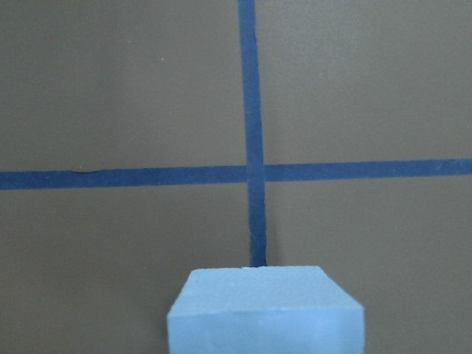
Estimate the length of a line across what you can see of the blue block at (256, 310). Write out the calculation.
True span ~ 5.7 cm
Edges: (170, 310), (363, 310)
Apparent span = 363 - 170 = 193 px
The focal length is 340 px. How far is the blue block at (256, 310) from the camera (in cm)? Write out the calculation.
Depth = focal length * true span / apparent span = 340 * 5.7 / 193 = 10.0 cm
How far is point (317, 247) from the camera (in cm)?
19.8
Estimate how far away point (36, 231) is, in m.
0.189
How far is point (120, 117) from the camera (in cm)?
19.6
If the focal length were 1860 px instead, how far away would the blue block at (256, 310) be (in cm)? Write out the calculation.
Depth = focal length * true span / apparent span = 1860 * 5.7 / 193 = 54.9 cm
